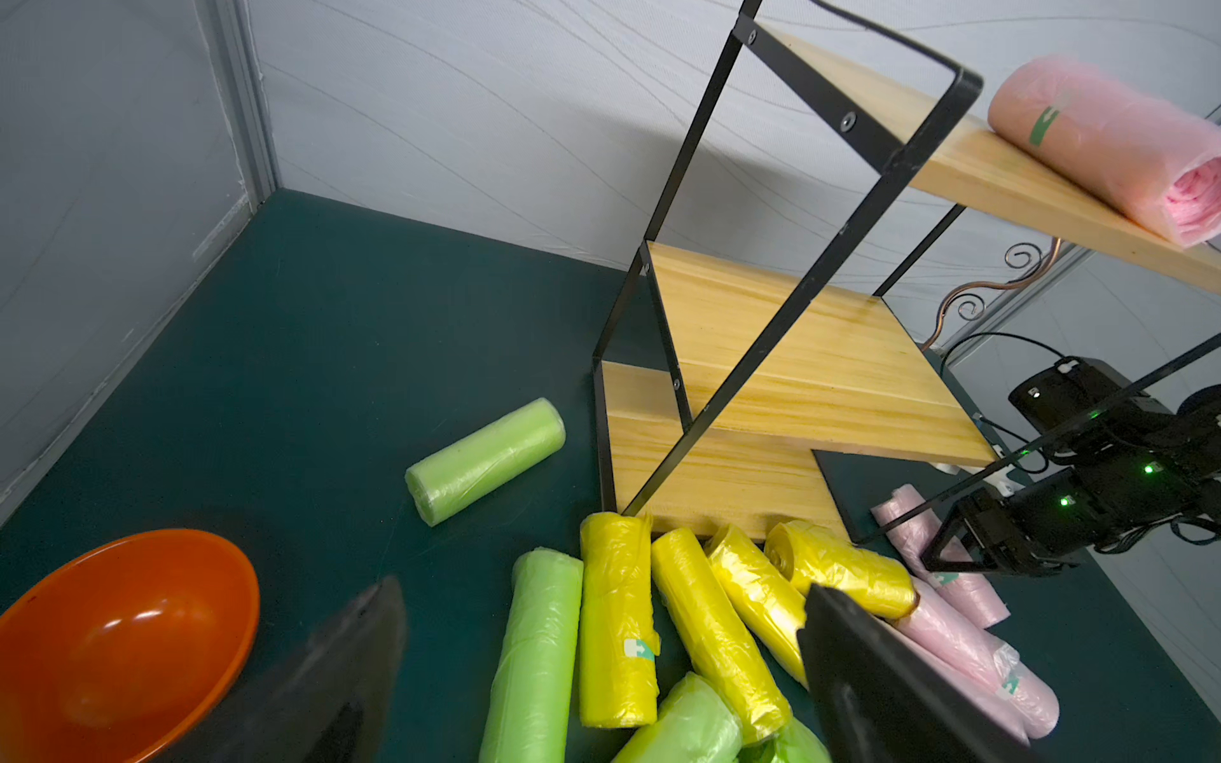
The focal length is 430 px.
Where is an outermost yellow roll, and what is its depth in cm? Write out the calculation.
Position in the image: (718, 642)
Edges: (688, 652), (741, 621)
Size in the image = sqrt((741 - 688)^2 + (652 - 621)^2) = 61 px
True size ≈ 4.6 cm
Distance = focal length * true size / size in the image = 430 * 4.6 / 61 = 32.4 cm
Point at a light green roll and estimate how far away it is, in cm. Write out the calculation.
Position in the image: (493, 454)
Edges: (414, 501), (559, 415)
Size in the image = sqrt((559 - 414)^2 + (501 - 415)^2) = 169 px
True size ≈ 13.8 cm
Distance = focal length * true size / size in the image = 430 * 13.8 / 169 = 35.1 cm
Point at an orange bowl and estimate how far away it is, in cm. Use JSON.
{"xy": [129, 637], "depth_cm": 24.6}
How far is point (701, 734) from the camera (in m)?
0.277
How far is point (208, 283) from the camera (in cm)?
43.2
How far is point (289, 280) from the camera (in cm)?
46.5
